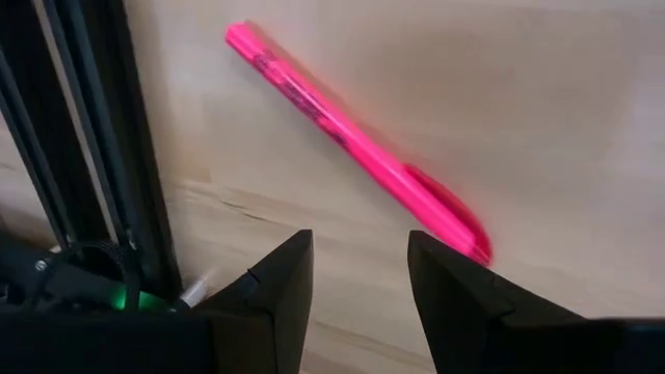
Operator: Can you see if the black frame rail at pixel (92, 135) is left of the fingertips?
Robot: yes
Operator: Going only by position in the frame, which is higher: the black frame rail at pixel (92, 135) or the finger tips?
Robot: the black frame rail at pixel (92, 135)
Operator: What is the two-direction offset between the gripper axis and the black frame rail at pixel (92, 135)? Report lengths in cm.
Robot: 12.2 left and 2.6 up
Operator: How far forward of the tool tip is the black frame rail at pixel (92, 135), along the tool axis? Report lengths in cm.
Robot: 5.7
